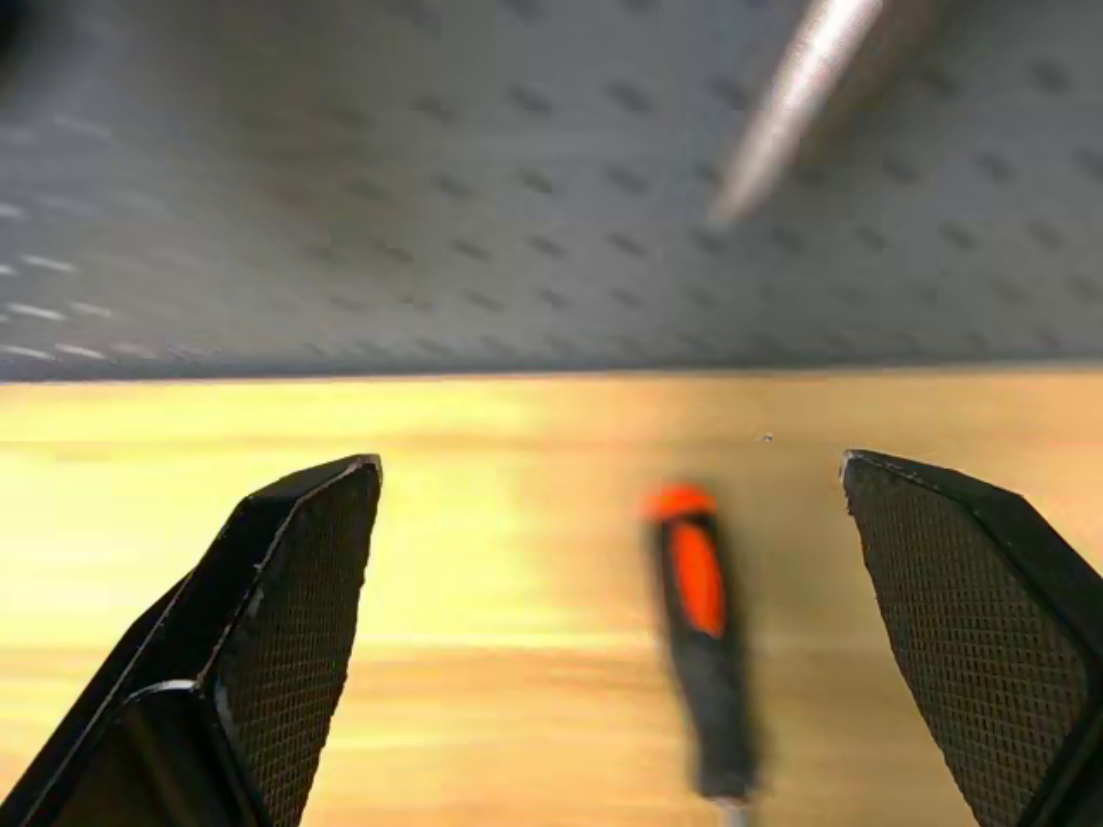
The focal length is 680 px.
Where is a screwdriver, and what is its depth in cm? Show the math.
Location: (707, 641)
Opposite edges: (671, 662), (745, 648)
Size in pixels = √((745 - 671)² + (662 - 648)²) = 75 px
Real size ≈ 2.3 cm
Distance from the camera = focal length × real size / size in pixels = 680 × 2.3 / 75 = 20.9 cm
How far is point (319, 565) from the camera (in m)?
0.077
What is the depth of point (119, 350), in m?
0.296
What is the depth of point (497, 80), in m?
0.167
